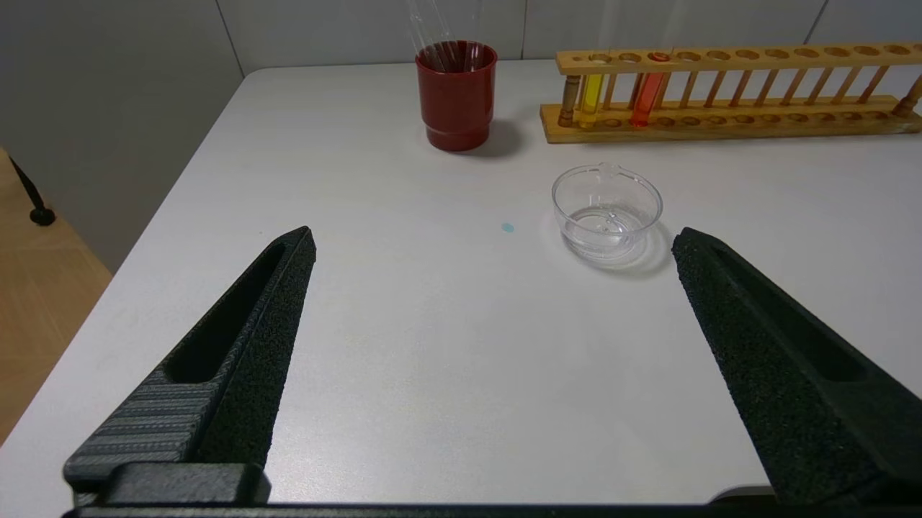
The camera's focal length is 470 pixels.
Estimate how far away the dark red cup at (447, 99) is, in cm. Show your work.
Physical size ≈ 7.3 cm
Endpoints: (420, 102), (493, 96)
Size in pixels = √((493 - 420)² + (102 - 96)²) = 73 px
Distance = focal length · physical size / size in pixels = 470 · 7.3 / 73 = 47.0 cm
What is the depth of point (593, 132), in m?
0.500
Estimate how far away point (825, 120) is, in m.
0.504
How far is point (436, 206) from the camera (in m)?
0.437
